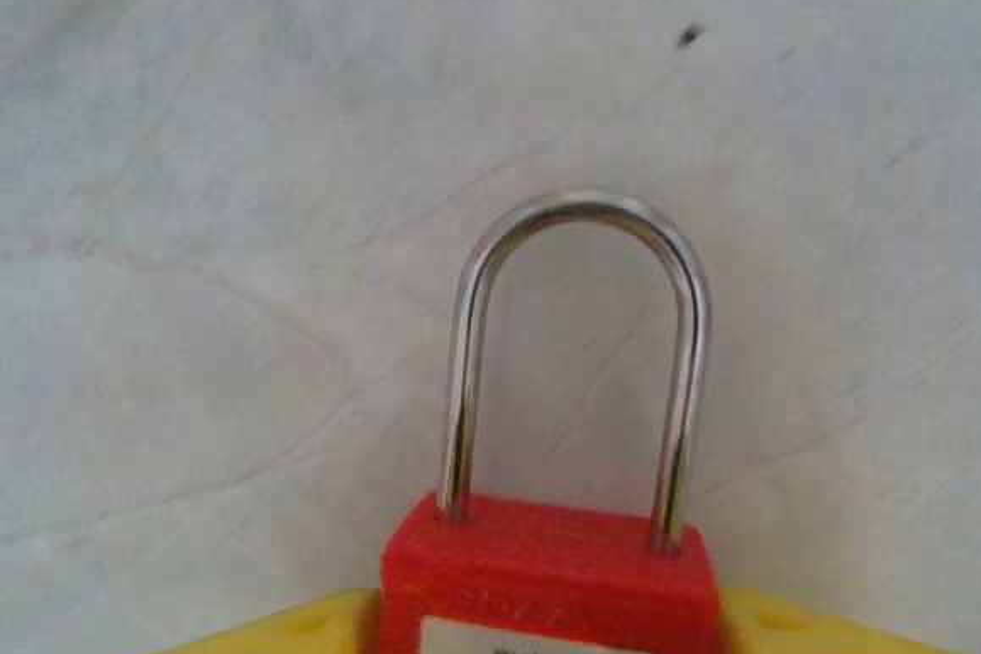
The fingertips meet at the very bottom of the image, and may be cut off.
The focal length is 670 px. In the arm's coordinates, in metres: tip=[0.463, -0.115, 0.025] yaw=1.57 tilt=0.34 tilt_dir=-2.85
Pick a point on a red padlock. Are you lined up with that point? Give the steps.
Red padlock: at (543, 644)
Spot straight below the gripper: (538, 625)
Gap right in the image ≈ 0.002 m
Gap up in the image ≈ 0.007 m (as if seen from straight overhead; perspective puts the point's pixel below the landing spot)
Image right, in the arm's axes = (cos(yaw), sin(yaw)) = (cos(1.57), sin(1.57)) = (0.001, 1.000)
Image up, in the arm's axes = (-sin(yaw), cos(yaw)) = (-1.000, 0.001)
Move = gap right × image right + gap up × image up = 0.002 × (0.001, 1.000) + 0.007 × (-1.000, 0.001) = (-0.007, 0.002) m
Goal = tip + move = (0.463, -0.115) + (-0.007, 0.002) = (0.456, -0.113) m
Distance to move = √((-0.007)² + 0.002²) = 0.007 m
Lined up (within 0.02 m)? 0.007 < 0.02, so yes
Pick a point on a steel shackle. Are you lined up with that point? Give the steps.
Steel shackle: at (576, 354)
Spot straight below the gripper: (538, 625)
Gap right in the image ≈ 0.005 m
Gap up in the image ≈ 0.037 m
Image right, in the arm's axes = (cos(yaw), sin(yaw)) = (cos(1.57), sin(1.57)) = (0.001, 1.000)
Image up, in the arm's axes = (-sin(yaw), cos(yaw)) = (-1.000, 0.001)
Move = gap right × image right + gap up × image up = 0.005 × (0.001, 1.000) + 0.037 × (-1.000, 0.001) = (-0.037, 0.005) m
Goal = tip + move = (0.463, -0.115) + (-0.037, 0.005) = (0.426, -0.110) m
Distance to move = √((-0.037)² + 0.005²) = 0.037 m
Lined up (within 0.02 m)? 0.037 ≥ 0.02, so no
